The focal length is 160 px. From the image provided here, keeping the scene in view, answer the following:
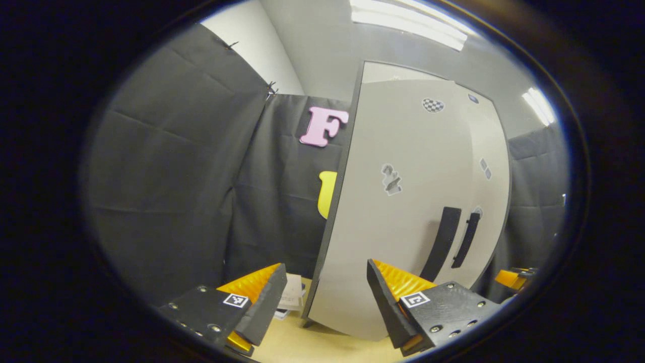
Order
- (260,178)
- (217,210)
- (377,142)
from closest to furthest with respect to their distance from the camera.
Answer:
(377,142), (217,210), (260,178)

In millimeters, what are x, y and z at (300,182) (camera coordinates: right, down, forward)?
(-145, -9, 1001)

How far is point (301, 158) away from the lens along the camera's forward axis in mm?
1031

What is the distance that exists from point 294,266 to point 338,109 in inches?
50.97

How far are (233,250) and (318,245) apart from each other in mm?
594

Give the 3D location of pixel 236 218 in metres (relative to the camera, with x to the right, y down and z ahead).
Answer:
(-0.571, 0.259, 0.931)

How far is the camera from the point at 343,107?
3.605 ft

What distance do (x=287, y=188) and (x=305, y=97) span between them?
0.849m

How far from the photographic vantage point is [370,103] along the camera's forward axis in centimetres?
35.6

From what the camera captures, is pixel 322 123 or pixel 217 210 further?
pixel 322 123

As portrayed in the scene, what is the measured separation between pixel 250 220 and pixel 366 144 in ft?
2.949

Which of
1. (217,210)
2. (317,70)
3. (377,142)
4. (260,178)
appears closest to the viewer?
(377,142)

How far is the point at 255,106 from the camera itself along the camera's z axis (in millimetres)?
1027

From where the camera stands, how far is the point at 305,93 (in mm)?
2417

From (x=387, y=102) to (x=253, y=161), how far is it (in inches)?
36.67

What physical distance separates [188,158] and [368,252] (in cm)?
85.3

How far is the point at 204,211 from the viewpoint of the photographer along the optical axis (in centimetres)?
70.6

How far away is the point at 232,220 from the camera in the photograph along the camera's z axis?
926 millimetres

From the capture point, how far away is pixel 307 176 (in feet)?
3.310

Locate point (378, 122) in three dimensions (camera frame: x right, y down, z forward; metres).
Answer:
(0.128, -0.161, 0.337)

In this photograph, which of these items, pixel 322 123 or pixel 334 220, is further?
pixel 322 123

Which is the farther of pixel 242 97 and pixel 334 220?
pixel 242 97

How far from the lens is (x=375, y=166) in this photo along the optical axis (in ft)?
1.057
